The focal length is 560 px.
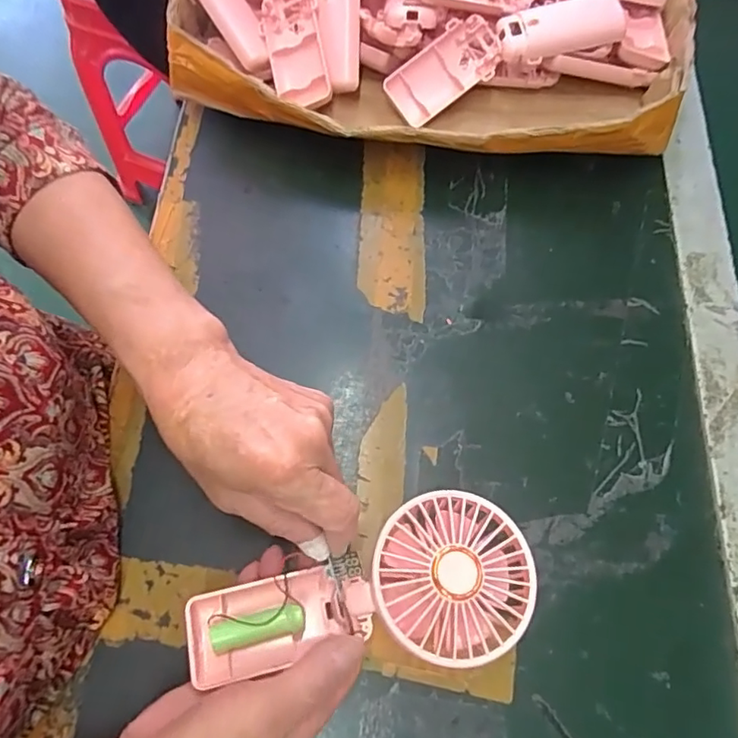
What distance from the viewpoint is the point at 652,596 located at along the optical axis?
13.28 inches

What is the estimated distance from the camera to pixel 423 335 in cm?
39.7

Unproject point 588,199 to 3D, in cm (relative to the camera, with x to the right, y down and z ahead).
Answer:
(17.2, -13.3, 44.1)

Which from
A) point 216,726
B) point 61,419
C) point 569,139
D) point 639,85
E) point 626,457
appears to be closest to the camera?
point 216,726

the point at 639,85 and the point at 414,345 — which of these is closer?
the point at 414,345

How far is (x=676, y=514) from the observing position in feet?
1.163

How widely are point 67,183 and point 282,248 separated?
6.25 inches

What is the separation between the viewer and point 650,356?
0.395 m

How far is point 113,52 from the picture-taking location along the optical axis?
1022mm

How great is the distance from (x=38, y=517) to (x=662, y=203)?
18.61 inches

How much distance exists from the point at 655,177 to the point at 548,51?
130 millimetres

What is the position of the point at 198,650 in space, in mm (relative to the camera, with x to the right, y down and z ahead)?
(-88, 145, 288)

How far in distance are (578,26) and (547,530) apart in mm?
377

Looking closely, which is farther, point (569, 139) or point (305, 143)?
point (305, 143)

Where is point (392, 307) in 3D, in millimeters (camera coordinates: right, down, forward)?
(17, -44, 406)

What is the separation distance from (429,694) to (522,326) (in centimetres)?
24.3

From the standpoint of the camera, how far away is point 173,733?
241 mm

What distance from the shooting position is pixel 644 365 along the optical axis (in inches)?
15.42

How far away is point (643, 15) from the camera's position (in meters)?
0.480

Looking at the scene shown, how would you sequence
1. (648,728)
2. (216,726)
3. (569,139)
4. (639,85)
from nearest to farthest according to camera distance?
1. (216,726)
2. (648,728)
3. (569,139)
4. (639,85)

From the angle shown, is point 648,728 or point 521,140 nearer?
point 648,728

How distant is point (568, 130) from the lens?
39.9cm

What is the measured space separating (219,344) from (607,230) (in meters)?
0.313
